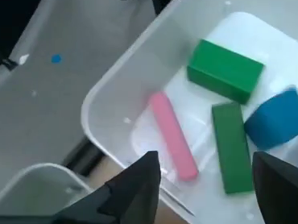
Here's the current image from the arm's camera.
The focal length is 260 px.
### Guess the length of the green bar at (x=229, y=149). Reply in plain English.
I'd say 7.3 centimeters.

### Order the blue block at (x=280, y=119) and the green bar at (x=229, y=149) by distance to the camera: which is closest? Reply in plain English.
Looks like the blue block.

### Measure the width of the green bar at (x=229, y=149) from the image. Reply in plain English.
Looks like 2.4 centimeters.

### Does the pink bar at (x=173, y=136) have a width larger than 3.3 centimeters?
Nope

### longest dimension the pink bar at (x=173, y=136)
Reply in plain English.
It measures roughly 7.8 centimeters.

